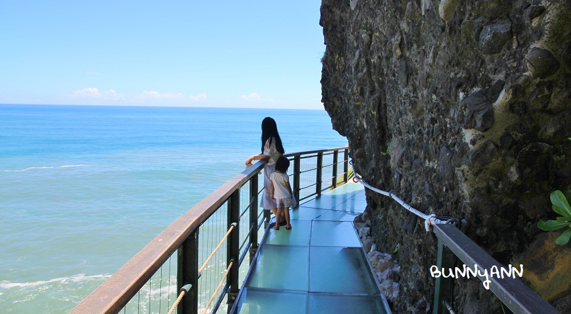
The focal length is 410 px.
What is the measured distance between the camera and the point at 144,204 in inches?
678

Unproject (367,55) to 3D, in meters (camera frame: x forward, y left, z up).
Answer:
(4.57, -0.91, 1.14)

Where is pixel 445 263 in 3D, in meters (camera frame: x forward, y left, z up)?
(2.08, -0.81, -0.54)

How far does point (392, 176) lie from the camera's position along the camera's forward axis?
3961 mm

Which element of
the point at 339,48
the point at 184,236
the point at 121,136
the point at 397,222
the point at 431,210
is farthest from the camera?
the point at 121,136

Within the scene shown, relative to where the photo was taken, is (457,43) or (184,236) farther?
(457,43)

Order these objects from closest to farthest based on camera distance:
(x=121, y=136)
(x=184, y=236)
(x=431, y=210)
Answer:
(x=184, y=236)
(x=431, y=210)
(x=121, y=136)

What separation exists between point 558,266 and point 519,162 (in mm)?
549

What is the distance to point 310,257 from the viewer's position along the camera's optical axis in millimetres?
4445

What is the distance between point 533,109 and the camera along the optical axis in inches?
82.6

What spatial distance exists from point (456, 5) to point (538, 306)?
1817 mm

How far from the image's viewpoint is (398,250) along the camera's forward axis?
364 centimetres

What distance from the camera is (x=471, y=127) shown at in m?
2.26

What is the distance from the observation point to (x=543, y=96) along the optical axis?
2.06m

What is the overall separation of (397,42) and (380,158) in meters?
1.44

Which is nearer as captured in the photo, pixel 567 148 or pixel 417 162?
pixel 567 148

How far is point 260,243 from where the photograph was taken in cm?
475

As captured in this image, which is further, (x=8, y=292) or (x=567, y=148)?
(x=8, y=292)

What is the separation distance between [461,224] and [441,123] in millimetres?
702

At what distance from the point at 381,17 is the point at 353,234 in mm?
2667

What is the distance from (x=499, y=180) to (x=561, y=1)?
922mm

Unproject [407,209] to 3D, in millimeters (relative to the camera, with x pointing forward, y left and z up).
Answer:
(2939, -878, -374)

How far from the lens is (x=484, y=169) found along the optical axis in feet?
7.41
